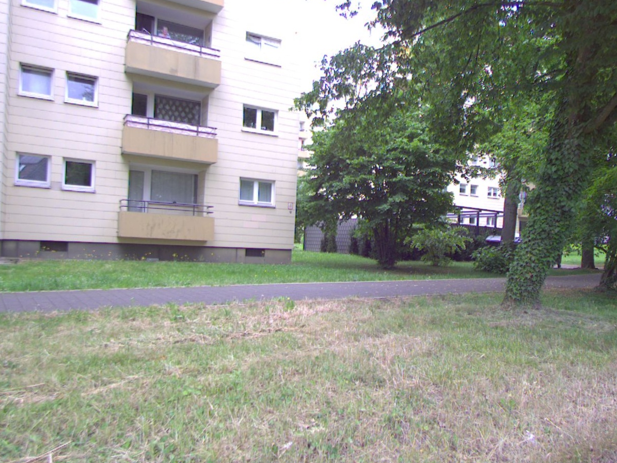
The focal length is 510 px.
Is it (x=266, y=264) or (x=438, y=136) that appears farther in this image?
(x=266, y=264)

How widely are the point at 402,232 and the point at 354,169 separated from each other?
121 inches

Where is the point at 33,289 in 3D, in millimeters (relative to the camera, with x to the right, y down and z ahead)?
(-4993, 1023, 9497)

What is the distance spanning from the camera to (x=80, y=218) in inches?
658

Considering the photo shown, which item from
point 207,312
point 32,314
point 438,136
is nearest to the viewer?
point 32,314

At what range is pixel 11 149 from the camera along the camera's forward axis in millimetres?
15849

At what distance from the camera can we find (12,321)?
20.5ft

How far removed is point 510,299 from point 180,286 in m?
6.47

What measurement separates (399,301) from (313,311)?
8.45ft

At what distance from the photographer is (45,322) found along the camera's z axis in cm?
589

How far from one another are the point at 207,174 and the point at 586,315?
13.6 metres

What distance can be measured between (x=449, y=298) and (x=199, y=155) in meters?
10.6

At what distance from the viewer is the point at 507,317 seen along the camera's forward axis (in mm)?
7882

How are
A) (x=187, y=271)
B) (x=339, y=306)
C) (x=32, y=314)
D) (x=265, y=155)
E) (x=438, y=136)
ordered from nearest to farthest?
1. (x=32, y=314)
2. (x=339, y=306)
3. (x=438, y=136)
4. (x=187, y=271)
5. (x=265, y=155)

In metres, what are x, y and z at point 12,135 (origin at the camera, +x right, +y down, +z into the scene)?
(-8.91, -2.77, 15.85)

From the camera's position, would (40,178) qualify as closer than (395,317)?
No

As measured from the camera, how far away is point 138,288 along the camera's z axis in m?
10.1

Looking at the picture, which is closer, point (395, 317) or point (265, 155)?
point (395, 317)

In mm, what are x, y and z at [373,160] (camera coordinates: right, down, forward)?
(2144, -2254, 16908)

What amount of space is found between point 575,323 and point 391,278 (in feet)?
22.9

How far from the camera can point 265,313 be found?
768cm

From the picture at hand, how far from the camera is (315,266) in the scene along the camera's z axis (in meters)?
17.8

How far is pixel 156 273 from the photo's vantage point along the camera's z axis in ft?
42.1
